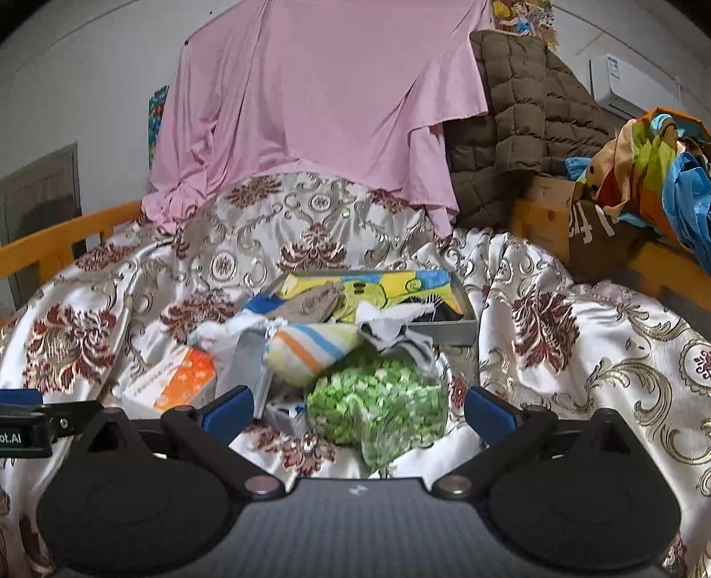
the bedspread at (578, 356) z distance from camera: 327 mm
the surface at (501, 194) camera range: 785 mm
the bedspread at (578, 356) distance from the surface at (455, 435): 187 mm
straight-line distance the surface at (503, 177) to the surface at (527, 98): 233 mm
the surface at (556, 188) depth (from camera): 638 mm
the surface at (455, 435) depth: 284 mm
